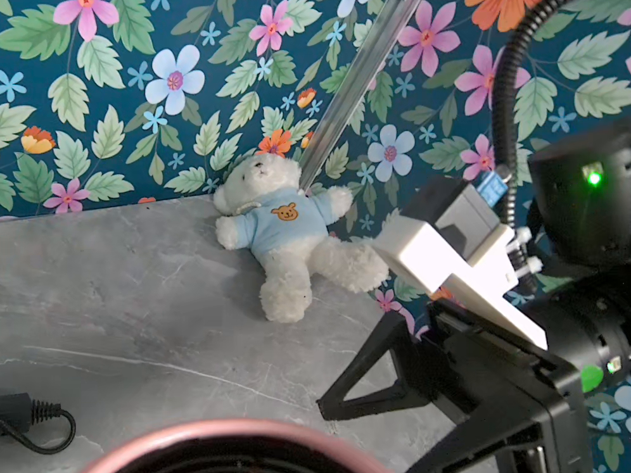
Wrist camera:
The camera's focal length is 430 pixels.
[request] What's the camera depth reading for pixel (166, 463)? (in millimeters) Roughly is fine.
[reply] Around 75 millimeters
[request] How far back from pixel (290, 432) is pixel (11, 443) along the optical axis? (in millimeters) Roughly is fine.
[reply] Around 242 millimeters
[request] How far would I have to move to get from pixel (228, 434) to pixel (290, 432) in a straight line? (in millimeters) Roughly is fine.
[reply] Around 13 millimeters
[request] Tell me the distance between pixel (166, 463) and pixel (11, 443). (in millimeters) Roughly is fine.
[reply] Around 376 millimeters
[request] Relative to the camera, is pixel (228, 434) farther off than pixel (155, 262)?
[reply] No
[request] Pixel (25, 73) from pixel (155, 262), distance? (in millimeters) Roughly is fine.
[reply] Around 255 millimeters
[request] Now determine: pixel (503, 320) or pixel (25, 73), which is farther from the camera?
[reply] Pixel (25, 73)
